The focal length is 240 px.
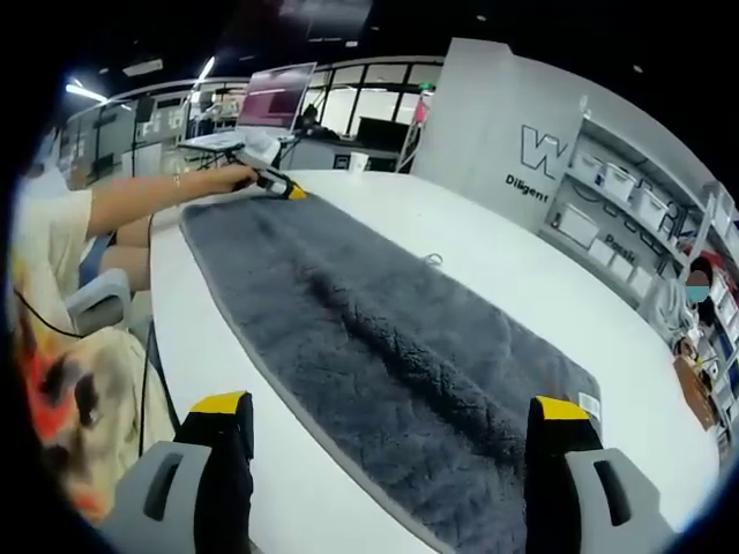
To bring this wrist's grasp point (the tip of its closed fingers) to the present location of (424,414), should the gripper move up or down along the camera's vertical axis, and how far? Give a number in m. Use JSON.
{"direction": "down", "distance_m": 0.046}

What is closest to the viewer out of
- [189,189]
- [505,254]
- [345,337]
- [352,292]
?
[345,337]

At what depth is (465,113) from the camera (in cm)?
215.4

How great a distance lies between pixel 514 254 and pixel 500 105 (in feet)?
8.33

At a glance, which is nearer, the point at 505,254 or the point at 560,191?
the point at 505,254

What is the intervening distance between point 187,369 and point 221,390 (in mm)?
40

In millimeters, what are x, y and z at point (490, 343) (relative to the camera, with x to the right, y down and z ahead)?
(126, 65, 263)

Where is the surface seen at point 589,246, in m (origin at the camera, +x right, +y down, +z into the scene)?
(1.889, -0.377, 1.618)

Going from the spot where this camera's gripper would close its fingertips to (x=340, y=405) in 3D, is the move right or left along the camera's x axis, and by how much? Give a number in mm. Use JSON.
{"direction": "left", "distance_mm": 43}

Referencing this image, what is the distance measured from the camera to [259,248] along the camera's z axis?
1.009 ft

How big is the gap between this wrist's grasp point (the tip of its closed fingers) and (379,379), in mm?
72

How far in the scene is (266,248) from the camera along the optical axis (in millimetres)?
312

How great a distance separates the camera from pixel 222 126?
116.84 inches

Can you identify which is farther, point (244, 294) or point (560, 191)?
point (560, 191)

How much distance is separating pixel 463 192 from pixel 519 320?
104.47 inches

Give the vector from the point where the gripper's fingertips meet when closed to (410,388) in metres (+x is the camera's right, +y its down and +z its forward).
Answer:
(0.012, 0.029, 0.065)

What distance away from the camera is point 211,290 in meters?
0.23

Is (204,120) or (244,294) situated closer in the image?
(244,294)

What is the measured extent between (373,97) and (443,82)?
1.91m

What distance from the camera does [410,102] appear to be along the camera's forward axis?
307.3cm

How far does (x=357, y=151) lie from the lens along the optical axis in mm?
2183

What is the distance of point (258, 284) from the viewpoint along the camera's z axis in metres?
0.25

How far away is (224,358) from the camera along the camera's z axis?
0.17 m

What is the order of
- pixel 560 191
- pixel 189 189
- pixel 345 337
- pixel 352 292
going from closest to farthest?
pixel 345 337, pixel 352 292, pixel 189 189, pixel 560 191

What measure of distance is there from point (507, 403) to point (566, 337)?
9.17 inches

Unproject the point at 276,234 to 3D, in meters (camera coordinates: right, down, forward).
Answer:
(-0.164, -0.082, 0.349)

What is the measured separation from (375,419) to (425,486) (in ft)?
0.21
